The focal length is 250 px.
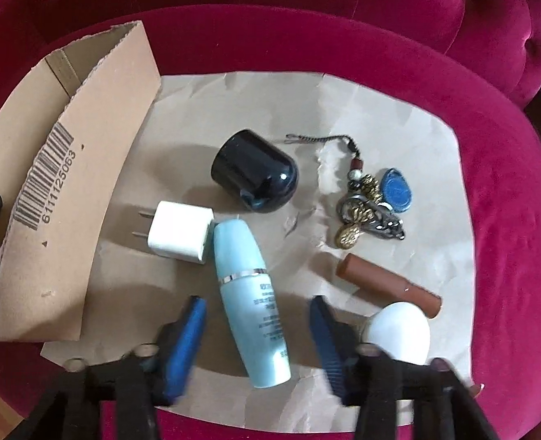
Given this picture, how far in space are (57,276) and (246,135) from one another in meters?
0.128

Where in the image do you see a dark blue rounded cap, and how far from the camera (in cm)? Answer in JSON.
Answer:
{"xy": [255, 170], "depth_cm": 12.6}

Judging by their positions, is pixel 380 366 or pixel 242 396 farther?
pixel 242 396

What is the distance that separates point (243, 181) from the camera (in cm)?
12.9

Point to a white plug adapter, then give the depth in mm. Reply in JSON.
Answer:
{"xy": [180, 232], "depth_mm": 120}

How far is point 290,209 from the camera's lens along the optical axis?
0.153 m

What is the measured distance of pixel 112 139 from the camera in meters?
0.132

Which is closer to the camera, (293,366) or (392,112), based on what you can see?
(293,366)

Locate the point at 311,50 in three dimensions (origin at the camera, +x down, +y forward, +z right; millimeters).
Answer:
(-176, 217, 44)

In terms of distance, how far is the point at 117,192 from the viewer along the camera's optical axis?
0.488ft

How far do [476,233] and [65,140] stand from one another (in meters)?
0.287

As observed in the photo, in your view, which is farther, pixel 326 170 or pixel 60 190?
pixel 326 170

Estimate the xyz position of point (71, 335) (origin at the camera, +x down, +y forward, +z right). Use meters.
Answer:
(0.067, 0.104, -0.117)

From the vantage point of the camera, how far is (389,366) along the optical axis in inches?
2.58

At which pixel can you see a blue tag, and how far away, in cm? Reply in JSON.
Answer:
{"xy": [396, 191], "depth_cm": 16.1}

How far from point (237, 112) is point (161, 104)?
0.065 meters

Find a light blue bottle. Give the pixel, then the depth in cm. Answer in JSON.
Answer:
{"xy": [250, 300], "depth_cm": 11.2}

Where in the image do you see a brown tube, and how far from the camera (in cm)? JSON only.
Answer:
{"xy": [386, 284], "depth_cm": 13.1}

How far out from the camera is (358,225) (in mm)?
150

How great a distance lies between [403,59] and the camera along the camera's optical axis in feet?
0.773

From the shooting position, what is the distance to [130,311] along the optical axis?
0.404 feet

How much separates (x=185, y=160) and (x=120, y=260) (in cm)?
7.8
